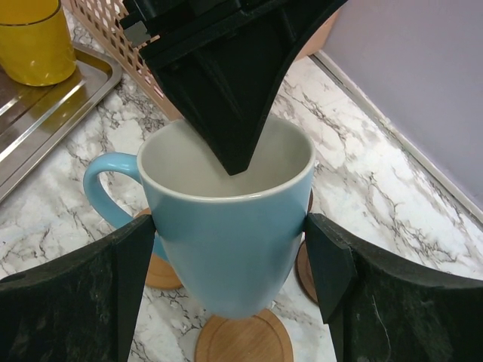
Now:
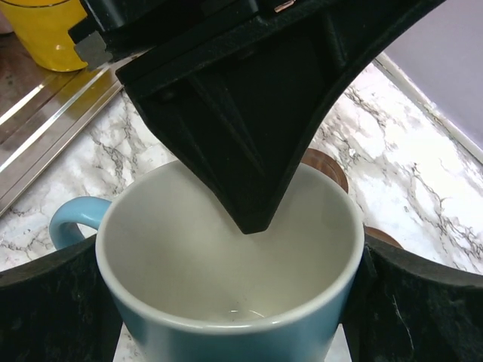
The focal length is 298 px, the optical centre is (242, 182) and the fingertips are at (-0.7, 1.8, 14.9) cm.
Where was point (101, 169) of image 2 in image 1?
[78, 181]
